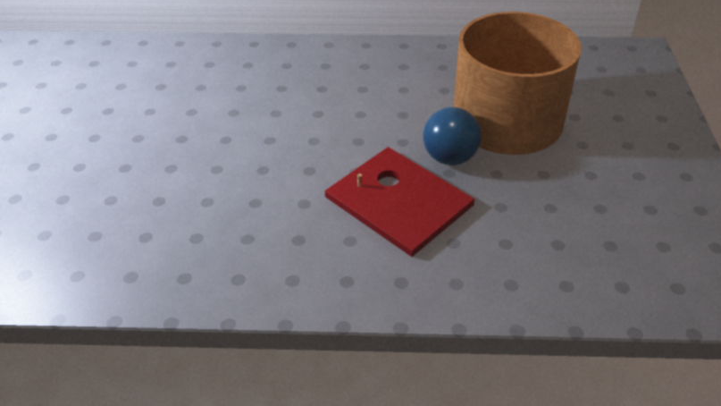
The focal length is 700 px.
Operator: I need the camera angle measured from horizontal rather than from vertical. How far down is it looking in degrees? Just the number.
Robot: 45
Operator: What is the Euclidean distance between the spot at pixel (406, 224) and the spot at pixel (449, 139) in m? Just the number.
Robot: 0.110
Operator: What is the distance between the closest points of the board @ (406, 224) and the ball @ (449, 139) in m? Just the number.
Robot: 0.016
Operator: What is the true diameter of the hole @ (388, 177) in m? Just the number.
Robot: 0.026
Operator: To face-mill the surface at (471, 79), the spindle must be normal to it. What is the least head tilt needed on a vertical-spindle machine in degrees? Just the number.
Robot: 90
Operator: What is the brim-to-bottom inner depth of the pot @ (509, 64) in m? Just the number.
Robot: 0.109
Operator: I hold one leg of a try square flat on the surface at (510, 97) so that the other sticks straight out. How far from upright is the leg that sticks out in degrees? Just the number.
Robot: 90
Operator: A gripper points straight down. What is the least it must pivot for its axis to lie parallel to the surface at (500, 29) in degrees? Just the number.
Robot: 0
